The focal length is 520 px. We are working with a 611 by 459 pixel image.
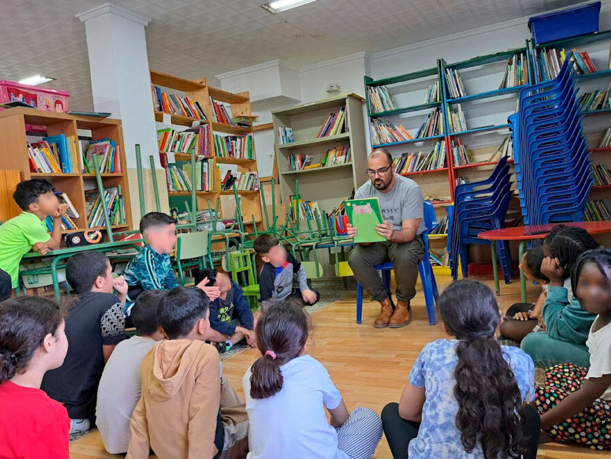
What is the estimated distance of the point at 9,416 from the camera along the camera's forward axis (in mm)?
1080

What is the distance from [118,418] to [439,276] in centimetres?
429

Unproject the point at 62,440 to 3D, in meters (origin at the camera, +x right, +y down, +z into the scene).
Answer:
(-0.54, 0.47, 1.13)

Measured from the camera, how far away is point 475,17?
571cm

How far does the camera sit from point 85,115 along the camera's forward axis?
3799 millimetres

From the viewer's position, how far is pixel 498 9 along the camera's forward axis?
5.53 metres

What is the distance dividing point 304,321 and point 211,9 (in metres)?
3.95

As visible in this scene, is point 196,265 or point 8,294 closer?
point 8,294

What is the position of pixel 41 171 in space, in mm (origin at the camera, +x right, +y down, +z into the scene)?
(-1832, -401, 3532)

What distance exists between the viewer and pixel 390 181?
143 inches

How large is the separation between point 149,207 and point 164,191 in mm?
251

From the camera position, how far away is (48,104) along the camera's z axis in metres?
3.84

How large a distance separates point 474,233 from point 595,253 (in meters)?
3.32

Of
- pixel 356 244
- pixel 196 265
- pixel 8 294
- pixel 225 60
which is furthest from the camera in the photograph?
pixel 225 60

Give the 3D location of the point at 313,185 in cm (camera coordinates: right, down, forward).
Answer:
(10, -55, 657)

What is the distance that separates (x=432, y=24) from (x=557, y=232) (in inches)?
168

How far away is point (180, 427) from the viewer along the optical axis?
5.19ft

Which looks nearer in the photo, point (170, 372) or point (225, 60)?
point (170, 372)

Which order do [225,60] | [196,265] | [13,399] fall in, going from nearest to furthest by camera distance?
1. [13,399]
2. [196,265]
3. [225,60]

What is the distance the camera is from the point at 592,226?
9.77 feet

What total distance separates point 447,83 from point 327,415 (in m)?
4.74

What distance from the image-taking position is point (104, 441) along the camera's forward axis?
189 cm

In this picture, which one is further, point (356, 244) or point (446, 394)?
point (356, 244)
